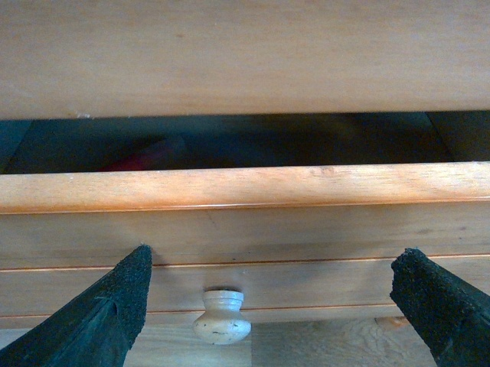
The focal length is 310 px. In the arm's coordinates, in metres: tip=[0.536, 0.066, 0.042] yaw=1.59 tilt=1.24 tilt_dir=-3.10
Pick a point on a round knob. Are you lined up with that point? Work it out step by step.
Round knob: pixel (223, 316)
Where the gripper would land if lowered straight down: (269, 255)
Gap right in the picture ≈ -0.018 m
Gap up in the picture ≈ -0.009 m
Picture right, in the arm's axes = (cos(yaw), sin(yaw)) = (cos(1.59), sin(1.59)) = (-0.019, 1.000)
Picture up, in the arm's axes = (-sin(yaw), cos(yaw)) = (-1.000, -0.019)
Move = gap right × picture right + gap up × picture up = -0.018 × (-0.019, 1.000) + (-0.009) × (-1.000, -0.019) = (0.009, -0.018) m
Goal = tip + move = (0.536, 0.066) + (0.009, -0.018) = (0.545, 0.048) m
Distance to move = √(0.009² + (-0.018)²) = 0.02012 m
Lined up (within 0.02 m)? 0.02012 ≥ 0.02, so no
